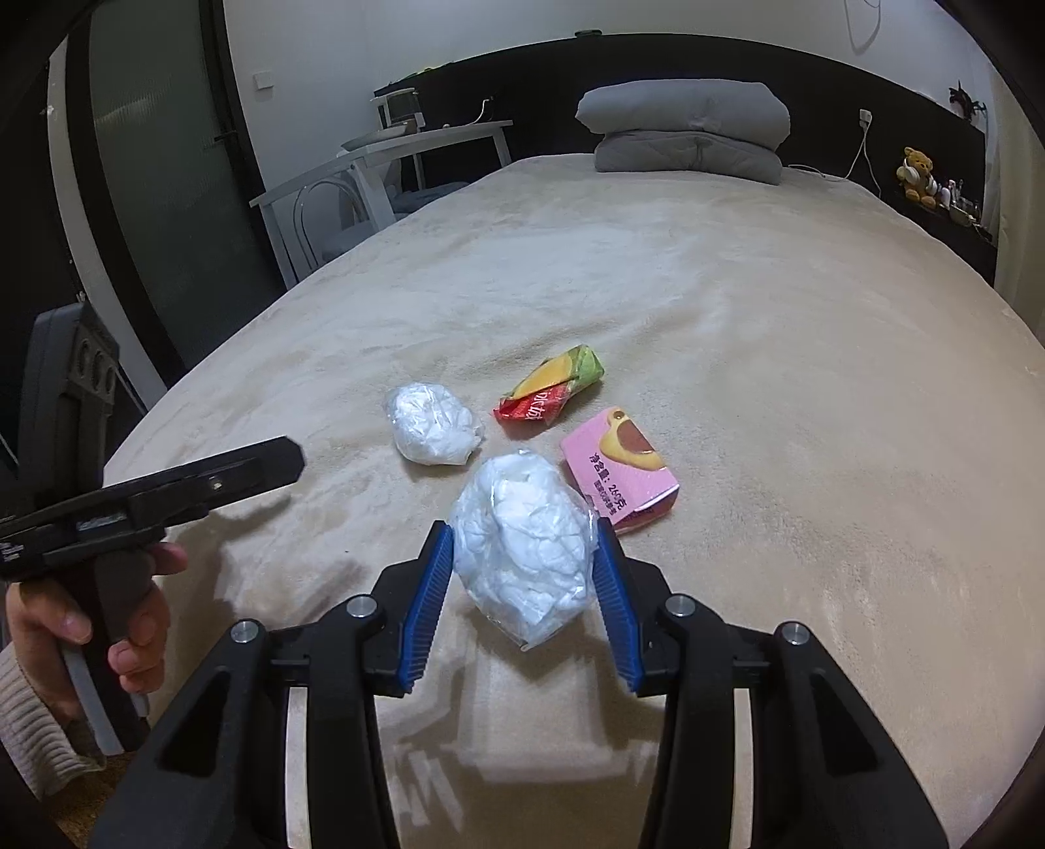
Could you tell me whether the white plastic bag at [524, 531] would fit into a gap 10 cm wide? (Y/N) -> Y
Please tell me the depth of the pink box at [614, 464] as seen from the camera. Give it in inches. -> 7.6 in, roughly.
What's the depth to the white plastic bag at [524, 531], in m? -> 0.108 m, roughly.
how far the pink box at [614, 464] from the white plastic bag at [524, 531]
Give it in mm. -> 98 mm
